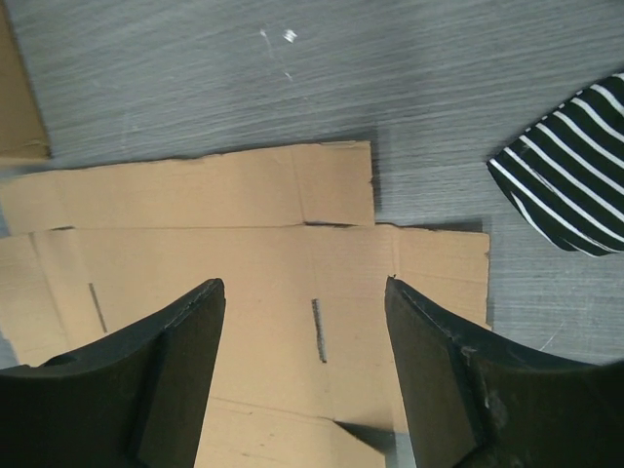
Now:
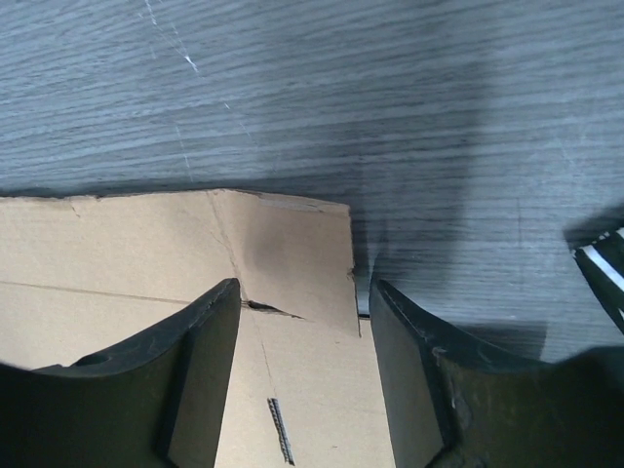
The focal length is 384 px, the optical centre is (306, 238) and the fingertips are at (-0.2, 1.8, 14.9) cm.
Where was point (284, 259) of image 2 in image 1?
[331, 186]
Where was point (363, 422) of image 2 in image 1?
[377, 310]
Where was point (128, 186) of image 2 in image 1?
[240, 147]
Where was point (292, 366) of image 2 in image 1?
[331, 268]
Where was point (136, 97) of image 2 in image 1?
[254, 96]
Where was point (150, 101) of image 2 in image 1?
[262, 98]
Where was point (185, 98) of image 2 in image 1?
[283, 95]
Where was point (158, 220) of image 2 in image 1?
[257, 167]
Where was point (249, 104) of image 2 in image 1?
[318, 96]
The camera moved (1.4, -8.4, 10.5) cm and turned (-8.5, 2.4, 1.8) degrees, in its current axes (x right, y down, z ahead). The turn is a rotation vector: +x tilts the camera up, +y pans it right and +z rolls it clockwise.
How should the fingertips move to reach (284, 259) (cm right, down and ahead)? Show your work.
Match in image 1: (331, 186)
Lens distortion: small
Corrected for the turn = (331, 186) rotated by (8.5, -2.4, -1.8) degrees = (313, 126)
Disparity in y = 126 - 259 = -133 px
Pixels from centre = 126 - 238 = -112 px
Depth = (focal length * move down - pixels from centre * move ahead) / disparity = (384 * (-8.4) - (-112) * 10.5) / (-133) = (-3225.6 - (-1176)) / (-133) = -2049.6 / (-133) = 15.4 cm
Right of the camera = (x - centre x) * depth / focal length = (284 - 306) * 15.4 / 384 = -0.9 cm
Down from the camera = (y - centre y) * depth / focal length = (259 - 238) * 15.4 / 384 = 0.8 cm
Offset = (right, down, depth) - fingertips = (-0.9, 0.8, 15.4) - (-0.2, 1.8, 14.9) = (-0.7, -1.0, 0.5) cm
Would closing now pinch that exact spot? maybe
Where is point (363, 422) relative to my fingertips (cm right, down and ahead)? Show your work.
Match in image 1: (377, 310)
Lens distortion: small
Corrected for the turn = (377, 310) rotated by (8.5, -2.4, -1.8) degrees = (361, 250)
Disparity in y = 250 - 422 = -172 px
Pixels from centre = 250 - 238 = 12 px
Depth = (focal length * move down - pixels from centre * move ahead) / disparity = (384 * (-8.4) - 12 * 10.5) / (-172) = (-3225.6 - 126) / (-172) = -3351.6 / (-172) = 19.5 cm
Right of the camera = (x - centre x) * depth / focal length = (363 - 306) * 19.5 / 384 = 2.9 cm
Down from the camera = (y - centre y) * depth / focal length = (422 - 238) * 19.5 / 384 = 9.3 cm
Offset = (right, down, depth) - fingertips = (2.9, 9.3, 19.5) - (-0.2, 1.8, 14.9) = (3.1, 7.5, 4.6) cm
Would closing now pinch that exact spot? no
